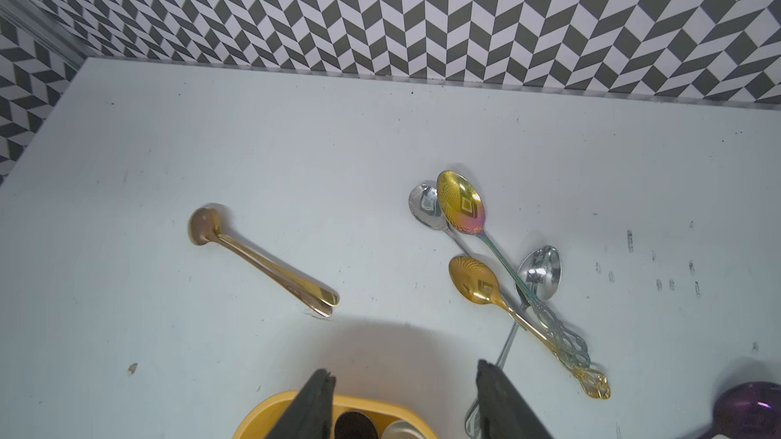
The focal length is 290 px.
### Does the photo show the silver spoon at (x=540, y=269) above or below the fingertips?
The silver spoon at (x=540, y=269) appears above the fingertips in the photo.

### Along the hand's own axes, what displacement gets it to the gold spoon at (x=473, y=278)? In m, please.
Move 0.085 metres right, 0.094 metres down and 0.163 metres forward.

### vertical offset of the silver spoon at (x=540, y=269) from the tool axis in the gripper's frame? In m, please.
It's 0.088 metres down.

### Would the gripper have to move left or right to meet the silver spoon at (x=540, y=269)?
Right for the silver spoon at (x=540, y=269).

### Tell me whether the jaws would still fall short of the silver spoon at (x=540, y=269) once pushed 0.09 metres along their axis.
yes

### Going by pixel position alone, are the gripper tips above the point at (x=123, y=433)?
Yes.

